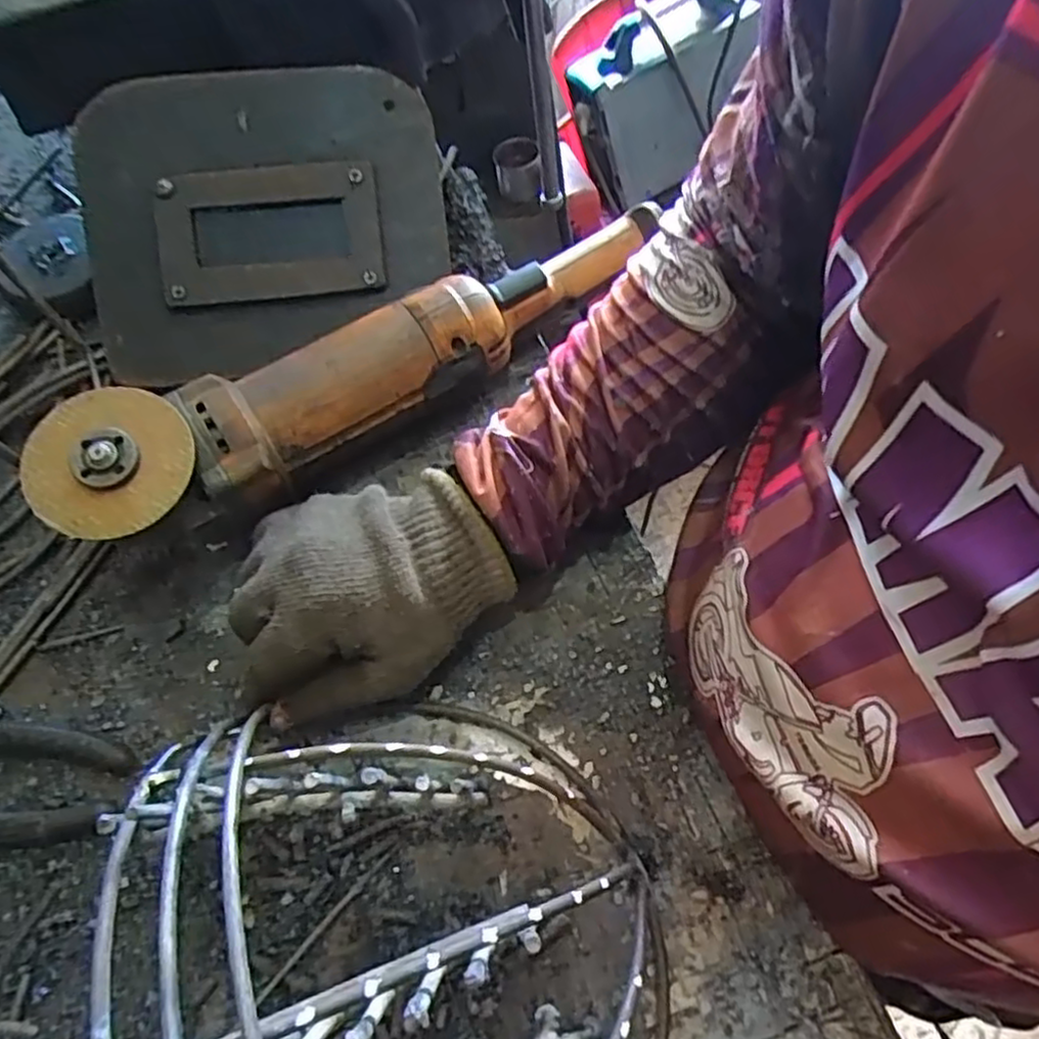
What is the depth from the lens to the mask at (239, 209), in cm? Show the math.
Opposite edges: (84, 227), (445, 227)
True span parallel to the image plane ≈ 23.2 cm
Span in pixels = 445 - 84 = 361 px
Focal length ≈ 720 px
Distance from the camera = focal length × true span / span in pixels = 720 × 23.2 / 361 = 46.3 cm
